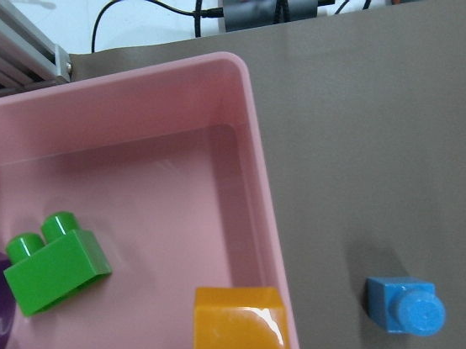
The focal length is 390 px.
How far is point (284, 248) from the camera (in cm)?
29.5
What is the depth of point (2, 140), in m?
0.264
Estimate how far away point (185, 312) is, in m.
0.299
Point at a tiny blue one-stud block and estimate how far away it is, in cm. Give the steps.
Location: (405, 307)
Edges: (364, 306), (444, 306)
Size in the image = 444 - 364 = 80 px
Real size ≈ 5.4 cm
Depth = focal length × real size / size in the image = 390 × 5.4 / 80 = 26.3 cm
